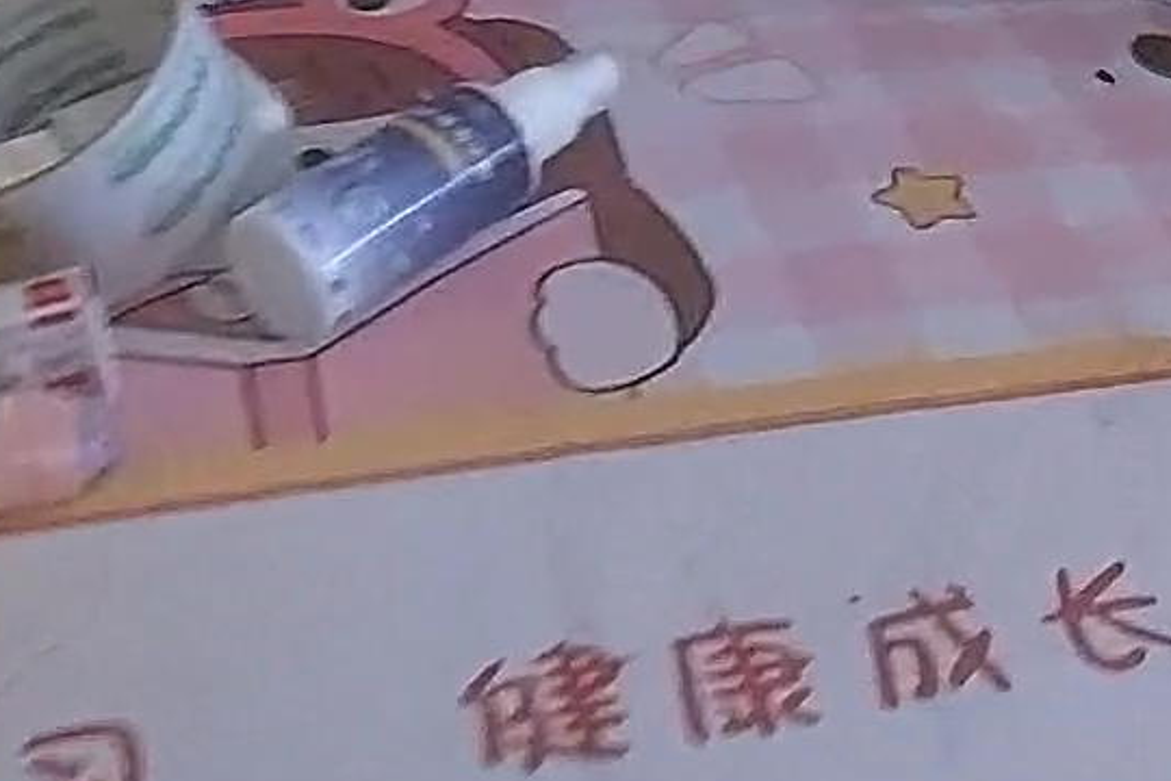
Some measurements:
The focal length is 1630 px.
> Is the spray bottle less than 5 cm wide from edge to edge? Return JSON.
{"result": true}
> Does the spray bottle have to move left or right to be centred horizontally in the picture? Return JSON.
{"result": "right"}
